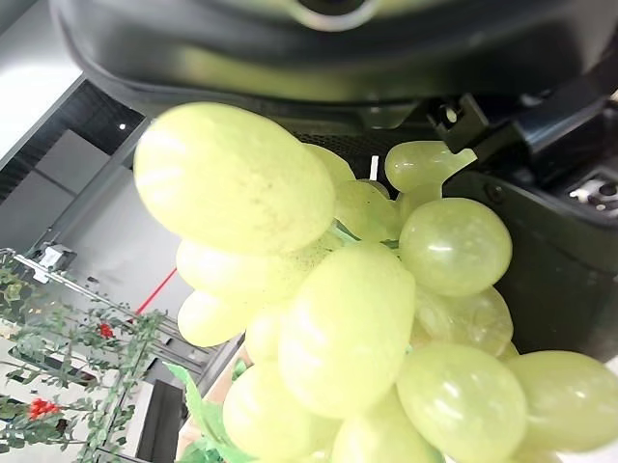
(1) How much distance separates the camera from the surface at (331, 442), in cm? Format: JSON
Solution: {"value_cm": 6.3}
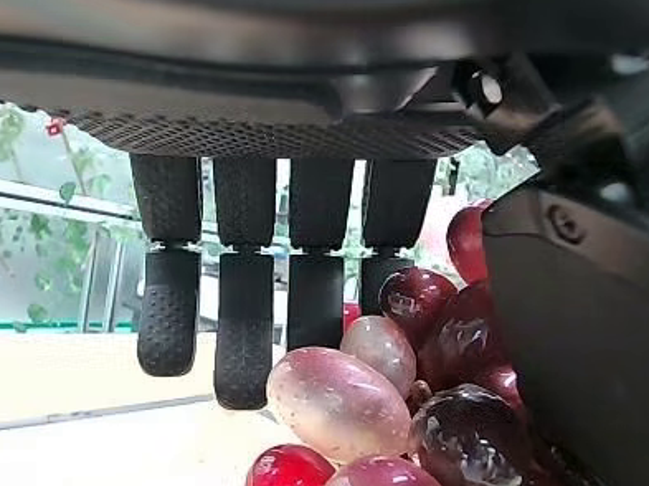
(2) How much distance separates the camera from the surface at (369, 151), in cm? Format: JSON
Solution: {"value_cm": 9.4}
